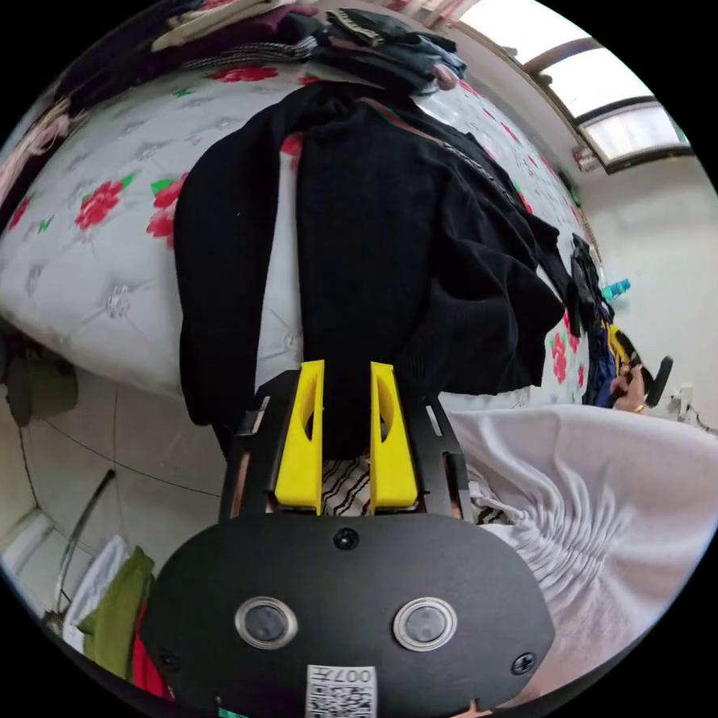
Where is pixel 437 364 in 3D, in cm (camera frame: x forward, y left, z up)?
(20.5, -7.5, -0.5)

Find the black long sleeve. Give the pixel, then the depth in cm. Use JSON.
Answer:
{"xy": [381, 238], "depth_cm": 19.3}

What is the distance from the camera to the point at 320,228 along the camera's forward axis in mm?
179

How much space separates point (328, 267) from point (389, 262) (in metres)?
0.057

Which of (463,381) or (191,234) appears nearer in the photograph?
(191,234)

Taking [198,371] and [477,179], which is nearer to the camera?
[198,371]

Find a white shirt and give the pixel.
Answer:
(604,501)

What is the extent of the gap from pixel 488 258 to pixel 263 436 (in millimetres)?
296

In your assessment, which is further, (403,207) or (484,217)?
(484,217)

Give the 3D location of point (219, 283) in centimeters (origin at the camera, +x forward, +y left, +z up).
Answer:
(14.6, 10.6, 5.8)

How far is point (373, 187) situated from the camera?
194 millimetres

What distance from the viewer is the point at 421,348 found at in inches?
7.79

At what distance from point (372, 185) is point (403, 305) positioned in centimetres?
13.4

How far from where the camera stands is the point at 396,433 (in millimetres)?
81

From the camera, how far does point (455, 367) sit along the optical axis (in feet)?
0.714

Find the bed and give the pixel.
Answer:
[84, 277]

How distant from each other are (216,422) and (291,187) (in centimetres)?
22.3

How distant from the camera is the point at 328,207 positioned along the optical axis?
0.179 meters

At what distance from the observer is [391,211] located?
0.658 ft

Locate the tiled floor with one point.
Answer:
[68, 461]

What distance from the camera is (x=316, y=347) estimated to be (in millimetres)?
173
